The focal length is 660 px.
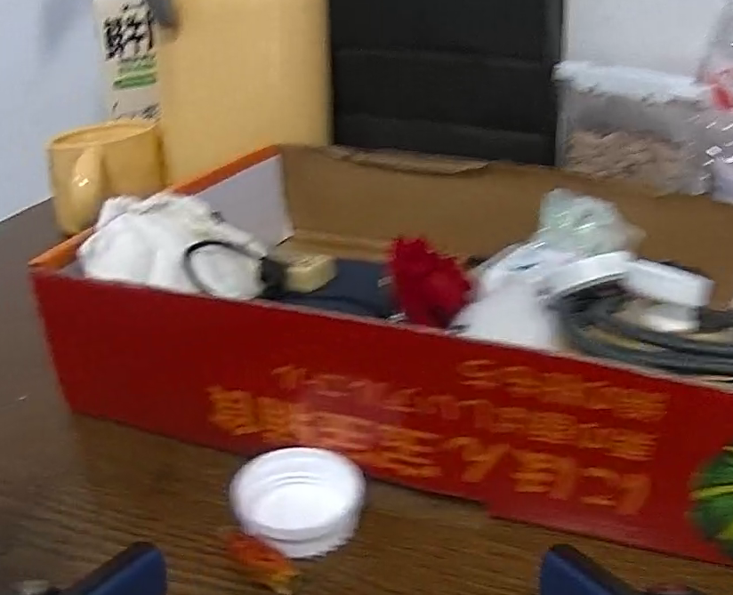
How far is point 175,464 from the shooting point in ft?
0.806

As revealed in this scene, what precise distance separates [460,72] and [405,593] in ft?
1.497

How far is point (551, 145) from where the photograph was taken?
1.772 ft

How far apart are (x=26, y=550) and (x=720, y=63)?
2.015 ft

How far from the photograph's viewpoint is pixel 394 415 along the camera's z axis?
8.34 inches

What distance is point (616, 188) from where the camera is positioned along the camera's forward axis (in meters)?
0.371

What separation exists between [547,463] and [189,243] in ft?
0.604

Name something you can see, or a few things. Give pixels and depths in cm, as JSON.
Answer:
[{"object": "small orange scrap", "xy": [267, 559], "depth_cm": 18.7}, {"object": "red cardboard box", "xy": [489, 439], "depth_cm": 20.3}, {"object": "white bottle cap", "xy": [298, 502], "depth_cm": 20.5}, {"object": "red fabric flower", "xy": [427, 279], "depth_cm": 28.9}]

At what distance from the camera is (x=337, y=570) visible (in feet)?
0.651

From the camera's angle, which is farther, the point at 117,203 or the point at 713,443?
the point at 117,203

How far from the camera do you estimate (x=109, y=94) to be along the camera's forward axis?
590mm

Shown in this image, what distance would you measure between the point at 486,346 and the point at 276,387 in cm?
7.7

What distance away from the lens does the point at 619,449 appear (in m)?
0.187

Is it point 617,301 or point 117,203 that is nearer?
point 617,301

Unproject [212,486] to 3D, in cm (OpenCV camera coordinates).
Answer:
(-5.8, 6.9, 23.4)

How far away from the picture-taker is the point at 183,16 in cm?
44.9

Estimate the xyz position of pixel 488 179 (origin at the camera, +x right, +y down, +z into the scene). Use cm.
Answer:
(7.5, -7.4, 40.0)

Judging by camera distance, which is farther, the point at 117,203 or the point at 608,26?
the point at 608,26
